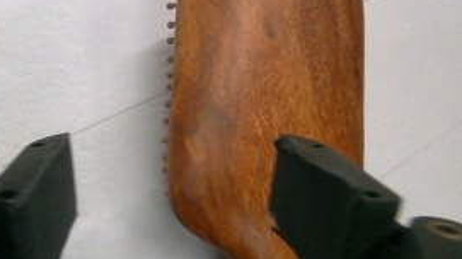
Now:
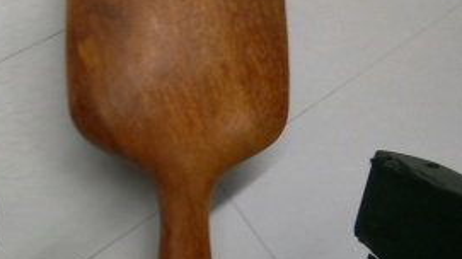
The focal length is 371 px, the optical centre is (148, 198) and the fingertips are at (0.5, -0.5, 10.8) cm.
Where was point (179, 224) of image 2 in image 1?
out of view
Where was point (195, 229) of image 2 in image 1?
out of view
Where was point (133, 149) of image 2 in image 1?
[230, 241]
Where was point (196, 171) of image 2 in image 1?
out of view
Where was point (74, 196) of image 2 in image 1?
out of view
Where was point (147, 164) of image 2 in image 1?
[240, 255]
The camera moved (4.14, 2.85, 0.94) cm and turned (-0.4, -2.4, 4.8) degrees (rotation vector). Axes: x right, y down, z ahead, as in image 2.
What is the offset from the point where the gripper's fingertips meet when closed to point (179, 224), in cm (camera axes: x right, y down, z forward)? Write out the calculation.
In image 1: out of view, so can't triangulate
Depth: about 10.3 cm
Right of the camera = (x - centre x) * depth / focal length = (179 - 148) * 10.3 / 371 = 0.9 cm
Down from the camera = (y - centre y) * depth / focal length = (224 - 198) * 10.3 / 371 = 0.7 cm
From the fingertips = (right, down, depth) - fingertips = (0.9, 0.7, 10.3) - (0.5, -0.5, 10.8) = (0.4, 1.2, -0.5) cm
Between the fingers? maybe
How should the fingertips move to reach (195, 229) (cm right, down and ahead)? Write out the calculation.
In image 1: out of view, so can't triangulate
Depth: about 10.6 cm
Right of the camera = (x - centre x) * depth / focal length = (195 - 148) * 10.6 / 371 = 1.3 cm
Down from the camera = (y - centre y) * depth / focal length = (229 - 198) * 10.6 / 371 = 0.9 cm
From the fingertips = (right, down, depth) - fingertips = (1.3, 0.9, 10.6) - (0.5, -0.5, 10.8) = (0.8, 1.4, -0.2) cm
Between the fingers? maybe
